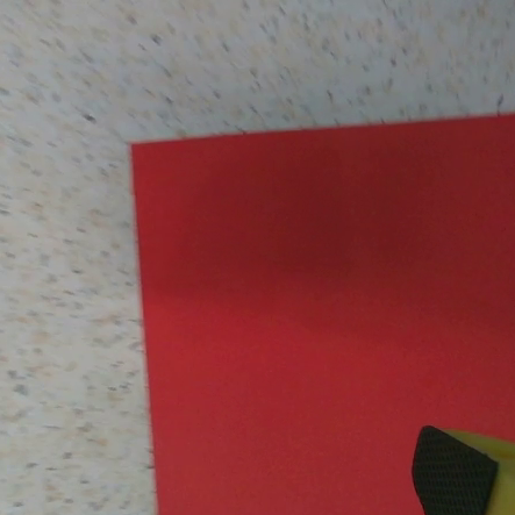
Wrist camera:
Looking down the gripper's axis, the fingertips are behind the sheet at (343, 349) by 0.09 m.
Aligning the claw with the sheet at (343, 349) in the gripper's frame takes 0.06 m to the right and 0.03 m down.
